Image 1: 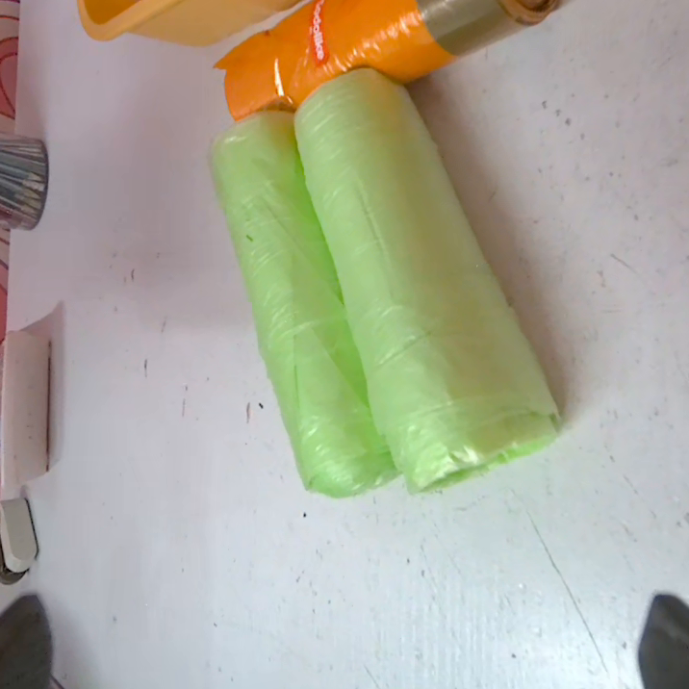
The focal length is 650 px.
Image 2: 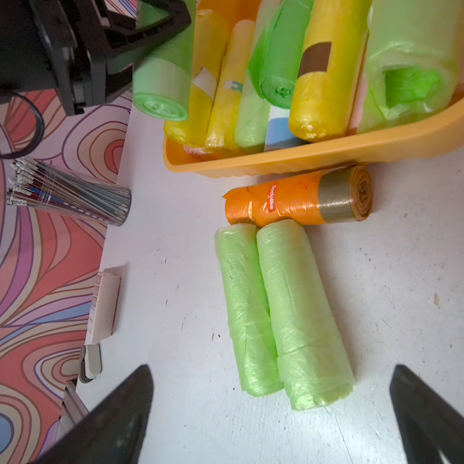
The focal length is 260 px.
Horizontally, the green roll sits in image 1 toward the right.
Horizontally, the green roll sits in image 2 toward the right.
